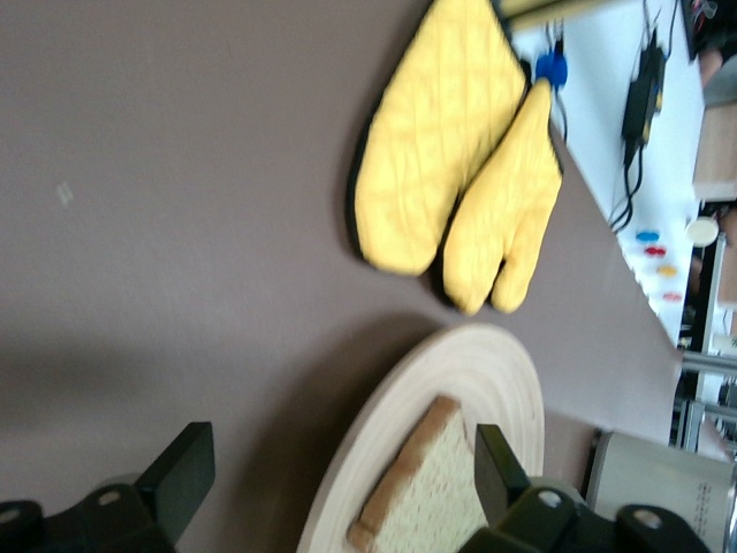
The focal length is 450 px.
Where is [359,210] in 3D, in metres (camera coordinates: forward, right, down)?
(0.267, -0.007, -0.042)

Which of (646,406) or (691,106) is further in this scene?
(691,106)

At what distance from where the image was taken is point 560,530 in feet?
0.307

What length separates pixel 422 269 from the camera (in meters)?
0.308

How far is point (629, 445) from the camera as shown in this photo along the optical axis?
65.6cm

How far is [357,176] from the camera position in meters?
0.270

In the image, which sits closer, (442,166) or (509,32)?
(442,166)

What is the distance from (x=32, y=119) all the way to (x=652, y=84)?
855 millimetres

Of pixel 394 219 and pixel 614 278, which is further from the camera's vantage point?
pixel 614 278

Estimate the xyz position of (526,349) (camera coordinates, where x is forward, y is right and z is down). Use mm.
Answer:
(486, 169, 74)

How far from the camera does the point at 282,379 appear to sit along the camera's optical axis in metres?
0.251

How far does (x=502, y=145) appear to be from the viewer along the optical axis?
1.160ft

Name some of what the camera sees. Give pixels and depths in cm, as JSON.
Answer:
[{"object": "plate", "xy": [461, 369], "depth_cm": 33.0}]

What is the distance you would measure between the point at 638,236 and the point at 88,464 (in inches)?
34.99

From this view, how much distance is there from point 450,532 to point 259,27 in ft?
1.180

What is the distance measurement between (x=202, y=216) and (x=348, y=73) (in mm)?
132

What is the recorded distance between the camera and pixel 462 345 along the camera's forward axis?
318mm

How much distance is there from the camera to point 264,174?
0.234 metres
